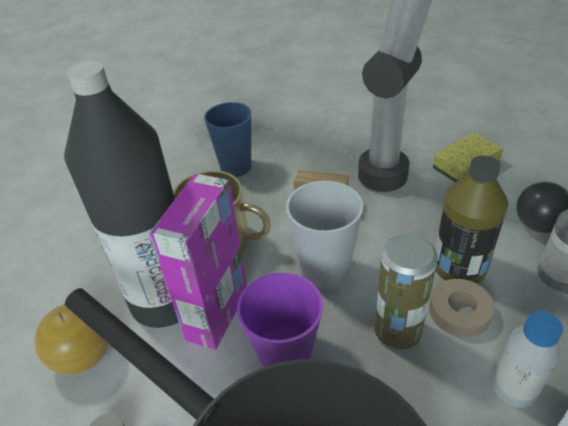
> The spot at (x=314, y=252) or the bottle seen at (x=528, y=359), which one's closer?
bottle seen at (x=528, y=359)
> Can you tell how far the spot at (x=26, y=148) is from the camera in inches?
35.9
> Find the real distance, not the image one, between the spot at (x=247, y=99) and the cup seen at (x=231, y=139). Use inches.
9.9
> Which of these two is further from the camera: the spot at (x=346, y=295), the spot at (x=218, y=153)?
spot at (x=218, y=153)
